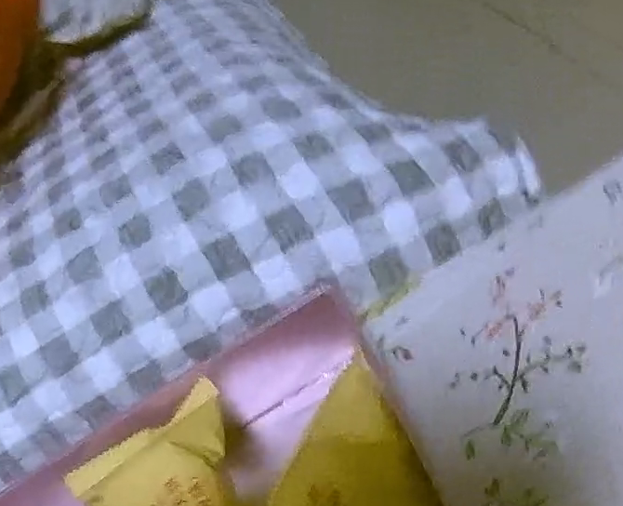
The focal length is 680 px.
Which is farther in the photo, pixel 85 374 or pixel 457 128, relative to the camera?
pixel 457 128

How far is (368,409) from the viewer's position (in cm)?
22.3

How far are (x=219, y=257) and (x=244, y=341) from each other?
0.152 ft

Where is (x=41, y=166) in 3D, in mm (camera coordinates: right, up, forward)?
(-165, 58, 408)

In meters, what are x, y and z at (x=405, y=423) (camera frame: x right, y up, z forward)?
(0.031, -0.053, 0.215)

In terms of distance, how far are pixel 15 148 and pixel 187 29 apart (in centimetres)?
14.5

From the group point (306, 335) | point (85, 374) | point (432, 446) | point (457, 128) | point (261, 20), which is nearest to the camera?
point (432, 446)

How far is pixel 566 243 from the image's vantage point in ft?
0.96

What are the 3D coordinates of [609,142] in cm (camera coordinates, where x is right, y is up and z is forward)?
(36.8, 14.5, 78.7)

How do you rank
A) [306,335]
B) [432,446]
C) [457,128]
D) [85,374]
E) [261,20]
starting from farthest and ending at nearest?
1. [261,20]
2. [457,128]
3. [85,374]
4. [306,335]
5. [432,446]

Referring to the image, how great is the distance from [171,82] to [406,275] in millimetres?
188

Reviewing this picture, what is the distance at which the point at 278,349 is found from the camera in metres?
0.28

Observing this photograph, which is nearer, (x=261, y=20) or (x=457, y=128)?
(x=457, y=128)

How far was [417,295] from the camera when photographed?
309 millimetres

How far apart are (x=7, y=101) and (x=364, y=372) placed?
362mm

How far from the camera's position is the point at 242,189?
31.5 centimetres

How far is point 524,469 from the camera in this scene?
23.5 centimetres

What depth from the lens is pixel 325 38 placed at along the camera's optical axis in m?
1.21

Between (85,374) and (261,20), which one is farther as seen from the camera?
(261,20)

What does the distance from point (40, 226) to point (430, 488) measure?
253 mm

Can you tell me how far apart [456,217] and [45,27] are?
1.221ft

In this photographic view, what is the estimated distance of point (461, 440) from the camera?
25.4 centimetres

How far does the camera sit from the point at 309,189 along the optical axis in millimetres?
312
